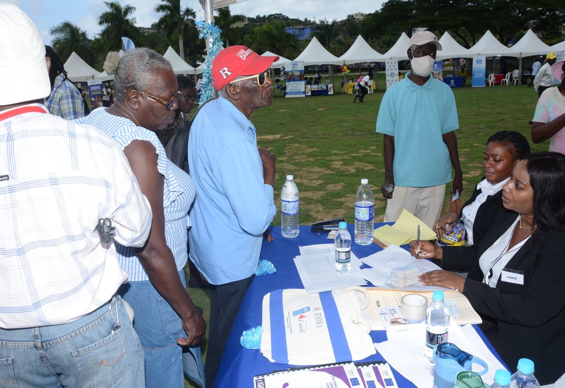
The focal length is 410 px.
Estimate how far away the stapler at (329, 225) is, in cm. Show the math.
Opposite edges: (311, 227), (344, 221)
Actual size ≈ 24.0 cm
Size in pixels = √((344 - 311)² + (227 - 221)²) = 34 px
Depth = focal length · actual size / size in pixels = 410 · 24.0 / 34 = 289.4 cm
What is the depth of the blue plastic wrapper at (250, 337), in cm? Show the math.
Opposite edges: (252, 327), (252, 349)
Actual size ≈ 9.0 cm
Size in pixels = 349 - 327 = 22 px
Depth = focal length · actual size / size in pixels = 410 · 9.0 / 22 = 167.7 cm
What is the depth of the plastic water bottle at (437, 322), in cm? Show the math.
Opposite edges: (435, 291), (433, 362)
Actual size ≈ 28.4 cm
Size in pixels = √((435 - 433)² + (362 - 291)²) = 71 px
Depth = focal length · actual size / size in pixels = 410 · 28.4 / 71 = 164.0 cm
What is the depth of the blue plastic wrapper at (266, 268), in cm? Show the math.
Opposite edges: (255, 270), (276, 270)
Actual size ≈ 12.1 cm
Size in pixels = 276 - 255 = 21 px
Depth = focal length · actual size / size in pixels = 410 · 12.1 / 21 = 236.2 cm
